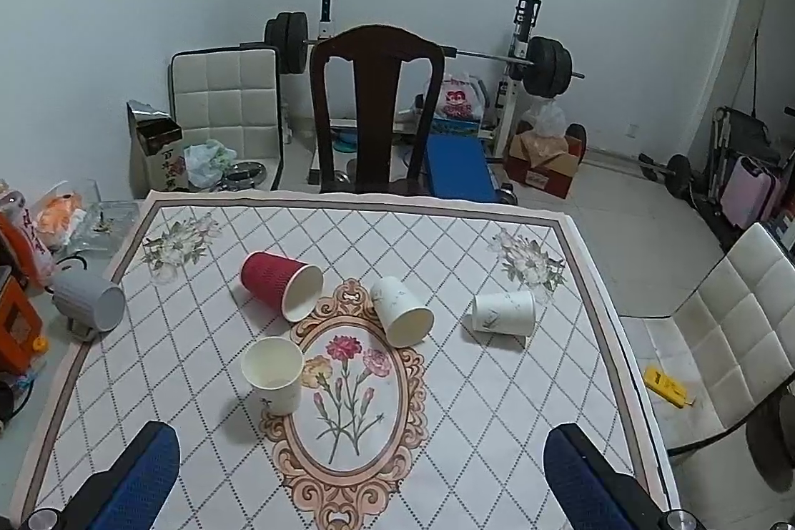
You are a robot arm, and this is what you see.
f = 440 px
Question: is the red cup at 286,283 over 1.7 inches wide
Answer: Yes.

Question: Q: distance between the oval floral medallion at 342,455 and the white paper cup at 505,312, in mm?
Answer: About 310 millimeters.

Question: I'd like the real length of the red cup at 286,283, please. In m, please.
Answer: It's 0.126 meters long.

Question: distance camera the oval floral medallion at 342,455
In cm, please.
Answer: About 52.9 centimeters.

